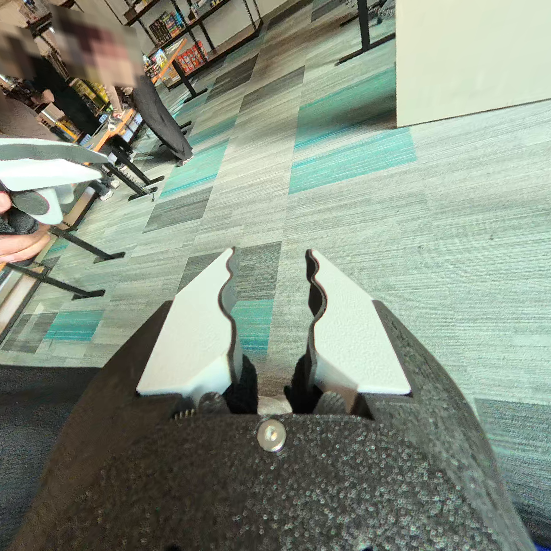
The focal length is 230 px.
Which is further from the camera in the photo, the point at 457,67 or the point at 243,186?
the point at 243,186

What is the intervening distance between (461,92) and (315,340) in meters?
2.092

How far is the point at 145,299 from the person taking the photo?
206.6 centimetres

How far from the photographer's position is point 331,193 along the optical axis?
1711 millimetres

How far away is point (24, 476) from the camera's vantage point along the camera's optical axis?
16.2 centimetres

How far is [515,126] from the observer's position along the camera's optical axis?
133.4 centimetres

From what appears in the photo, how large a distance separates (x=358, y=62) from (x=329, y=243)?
2.273 metres

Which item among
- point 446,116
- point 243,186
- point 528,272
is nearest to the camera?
point 528,272

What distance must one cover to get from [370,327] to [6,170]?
28.2 centimetres

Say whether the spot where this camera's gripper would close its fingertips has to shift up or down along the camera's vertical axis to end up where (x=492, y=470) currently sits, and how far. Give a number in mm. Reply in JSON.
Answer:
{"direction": "down", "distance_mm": 55}

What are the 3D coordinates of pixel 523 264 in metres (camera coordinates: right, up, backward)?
(1.093, 0.050, -1.019)

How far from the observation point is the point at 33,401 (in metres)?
0.218

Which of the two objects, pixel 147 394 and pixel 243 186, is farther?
pixel 243 186

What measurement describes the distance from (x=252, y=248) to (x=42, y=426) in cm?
162.7

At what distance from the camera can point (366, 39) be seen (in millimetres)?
2356

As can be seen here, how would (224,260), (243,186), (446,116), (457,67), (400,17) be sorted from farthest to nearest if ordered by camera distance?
1. (243,186)
2. (446,116)
3. (457,67)
4. (400,17)
5. (224,260)

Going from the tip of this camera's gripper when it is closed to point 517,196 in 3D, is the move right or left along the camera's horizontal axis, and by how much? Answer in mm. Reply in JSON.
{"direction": "right", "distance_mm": 1212}

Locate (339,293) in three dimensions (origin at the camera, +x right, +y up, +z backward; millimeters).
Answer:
(26, -7, -96)

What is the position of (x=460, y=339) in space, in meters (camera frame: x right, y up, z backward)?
(0.794, -0.274, -0.992)

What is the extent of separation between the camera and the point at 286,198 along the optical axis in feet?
6.238

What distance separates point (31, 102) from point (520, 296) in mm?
5804

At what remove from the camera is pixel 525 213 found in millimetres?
1108

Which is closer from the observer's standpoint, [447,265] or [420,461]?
[420,461]

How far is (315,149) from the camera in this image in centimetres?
204.0

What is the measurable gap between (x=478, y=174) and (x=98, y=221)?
14.333 ft

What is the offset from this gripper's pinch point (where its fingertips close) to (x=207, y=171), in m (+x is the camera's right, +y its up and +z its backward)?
(-0.812, 1.224, -2.594)

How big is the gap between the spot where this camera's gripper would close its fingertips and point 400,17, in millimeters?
1866
